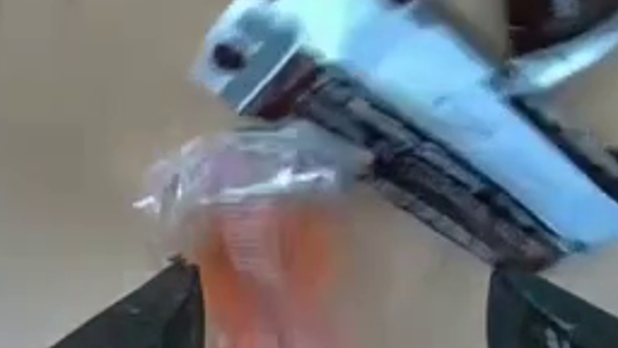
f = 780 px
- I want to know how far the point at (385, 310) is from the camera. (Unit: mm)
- Approx. 137 mm.
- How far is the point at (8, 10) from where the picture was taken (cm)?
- Approx. 9.9 cm.
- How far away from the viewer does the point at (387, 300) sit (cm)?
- Approx. 13.6 cm.
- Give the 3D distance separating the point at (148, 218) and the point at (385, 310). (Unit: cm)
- Approx. 4.6 cm.
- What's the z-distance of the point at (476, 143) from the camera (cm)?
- Approx. 11.3 cm.
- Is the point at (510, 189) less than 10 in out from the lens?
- Yes.
